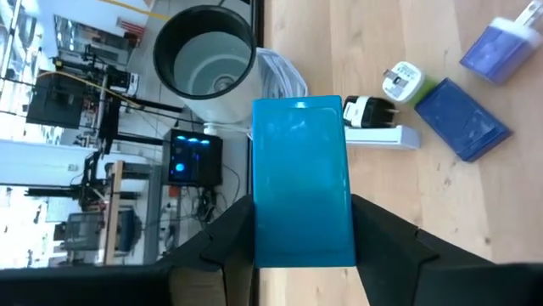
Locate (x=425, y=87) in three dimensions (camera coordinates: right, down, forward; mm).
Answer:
(126, -56, 226)

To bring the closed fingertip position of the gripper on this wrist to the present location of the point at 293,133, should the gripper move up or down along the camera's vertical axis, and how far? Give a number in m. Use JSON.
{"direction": "up", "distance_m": 0.027}

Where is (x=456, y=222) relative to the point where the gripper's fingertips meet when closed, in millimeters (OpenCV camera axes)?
(134, 33, 106)

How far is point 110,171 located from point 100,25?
14.687ft

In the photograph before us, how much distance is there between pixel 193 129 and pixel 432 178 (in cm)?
314.2

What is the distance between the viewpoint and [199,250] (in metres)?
0.064

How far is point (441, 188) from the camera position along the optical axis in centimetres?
22.7

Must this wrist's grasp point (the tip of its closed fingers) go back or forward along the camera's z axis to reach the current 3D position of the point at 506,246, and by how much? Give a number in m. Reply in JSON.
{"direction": "forward", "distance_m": 0.080}

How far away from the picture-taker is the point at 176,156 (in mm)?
2366

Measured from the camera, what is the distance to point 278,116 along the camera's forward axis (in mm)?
102

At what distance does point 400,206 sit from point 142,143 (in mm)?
2904

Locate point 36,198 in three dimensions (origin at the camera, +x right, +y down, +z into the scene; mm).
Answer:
(-2652, 473, 3044)

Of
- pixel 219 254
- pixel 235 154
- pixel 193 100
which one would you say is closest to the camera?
pixel 219 254

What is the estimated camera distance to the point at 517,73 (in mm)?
195

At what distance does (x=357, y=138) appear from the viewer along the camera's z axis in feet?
0.865

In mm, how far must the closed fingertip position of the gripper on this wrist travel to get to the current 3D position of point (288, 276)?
296

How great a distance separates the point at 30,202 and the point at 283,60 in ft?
12.501

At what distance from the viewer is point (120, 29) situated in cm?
532.0

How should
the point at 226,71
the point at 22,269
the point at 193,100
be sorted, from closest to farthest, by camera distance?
the point at 22,269
the point at 193,100
the point at 226,71

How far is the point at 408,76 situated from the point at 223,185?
2.375m

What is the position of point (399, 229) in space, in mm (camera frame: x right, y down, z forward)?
(34, 20, 73)

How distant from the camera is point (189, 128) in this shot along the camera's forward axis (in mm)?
3045

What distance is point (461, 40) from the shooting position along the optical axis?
0.229 metres

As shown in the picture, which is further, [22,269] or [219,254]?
[219,254]

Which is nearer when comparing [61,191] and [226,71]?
[226,71]

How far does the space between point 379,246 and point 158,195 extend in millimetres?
2663

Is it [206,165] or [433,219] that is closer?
[433,219]
